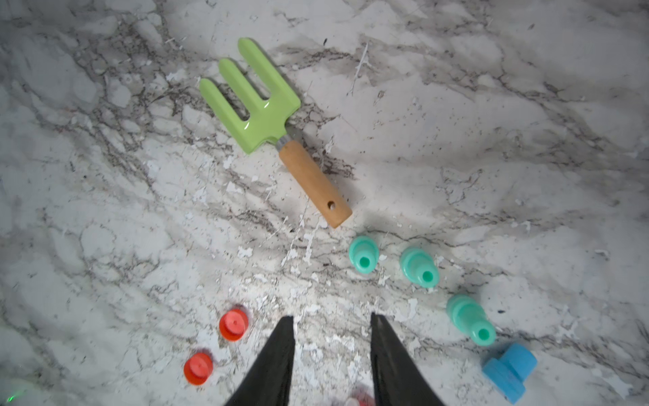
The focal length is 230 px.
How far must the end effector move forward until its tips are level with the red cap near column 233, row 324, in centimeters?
8.6 cm
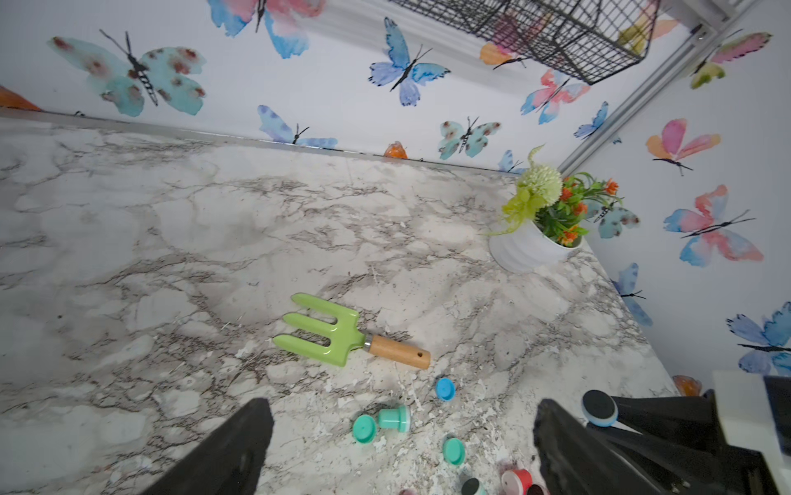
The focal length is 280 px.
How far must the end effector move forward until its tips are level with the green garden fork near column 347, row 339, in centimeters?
20.5 cm
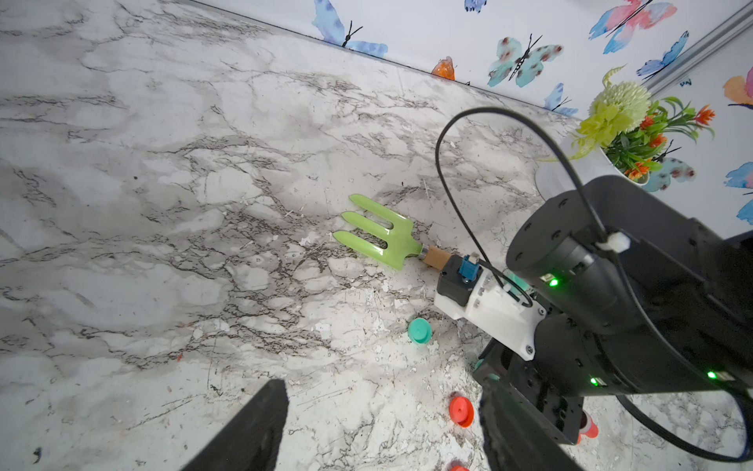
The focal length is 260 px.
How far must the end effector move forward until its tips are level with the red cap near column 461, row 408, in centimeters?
11.5 cm
